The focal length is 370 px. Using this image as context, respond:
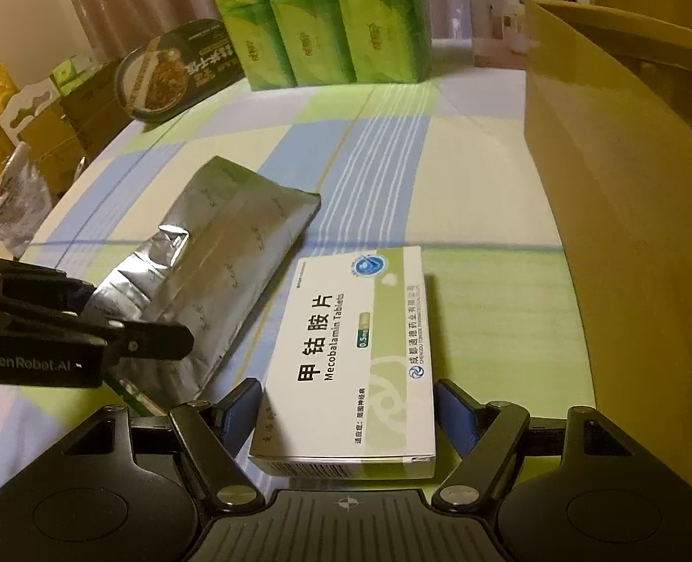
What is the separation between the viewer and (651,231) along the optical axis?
0.308 ft

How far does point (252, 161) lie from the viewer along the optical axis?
0.352 m

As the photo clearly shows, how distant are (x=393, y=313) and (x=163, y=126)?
508 mm

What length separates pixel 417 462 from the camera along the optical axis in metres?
0.110

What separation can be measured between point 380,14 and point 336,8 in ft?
0.170

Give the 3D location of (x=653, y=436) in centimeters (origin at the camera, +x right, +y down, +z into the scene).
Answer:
(10.0, 4.9, 8.5)

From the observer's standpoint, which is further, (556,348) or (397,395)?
(556,348)

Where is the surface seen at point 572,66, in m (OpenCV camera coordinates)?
(0.111, -0.108, 0.141)

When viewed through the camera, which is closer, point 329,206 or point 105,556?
point 105,556

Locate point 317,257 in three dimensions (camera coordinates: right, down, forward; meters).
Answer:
(-0.014, -0.011, 0.185)

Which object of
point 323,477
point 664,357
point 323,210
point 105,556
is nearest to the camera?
point 105,556

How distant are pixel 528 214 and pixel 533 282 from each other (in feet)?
0.194

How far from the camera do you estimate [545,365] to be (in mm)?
171

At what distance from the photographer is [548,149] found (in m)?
0.216

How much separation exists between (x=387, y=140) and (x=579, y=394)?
0.853ft

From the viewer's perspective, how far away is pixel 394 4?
325 mm

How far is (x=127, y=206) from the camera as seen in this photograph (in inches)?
14.25

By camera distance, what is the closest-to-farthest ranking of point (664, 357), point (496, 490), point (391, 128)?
point (496, 490), point (664, 357), point (391, 128)

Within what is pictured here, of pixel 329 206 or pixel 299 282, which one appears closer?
pixel 299 282

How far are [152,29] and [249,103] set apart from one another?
4.643ft

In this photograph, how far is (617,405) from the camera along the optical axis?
11.9 cm

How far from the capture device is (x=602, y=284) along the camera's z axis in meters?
0.143

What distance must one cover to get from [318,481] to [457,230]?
0.579 feet
